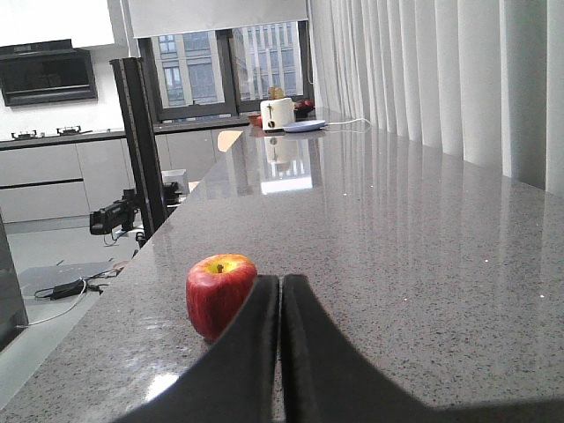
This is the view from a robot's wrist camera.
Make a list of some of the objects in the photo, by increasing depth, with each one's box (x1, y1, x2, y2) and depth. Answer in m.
1. red apple: [186, 254, 257, 341]; 0.354 m
2. white roller blind: [546, 0, 564, 197]; 0.650 m
3. white roller blind: [457, 0, 501, 168]; 0.882 m
4. white curtain: [308, 0, 564, 197]; 0.921 m
5. white roller blind: [415, 0, 442, 148]; 1.207 m
6. white roller blind: [399, 0, 421, 140]; 1.451 m
7. white roller blind: [387, 0, 408, 137]; 1.533 m
8. blue plate: [283, 120, 326, 132]; 2.165 m
9. white toaster: [260, 98, 295, 132]; 2.278 m
10. black electronic device: [49, 280, 86, 301]; 2.716 m

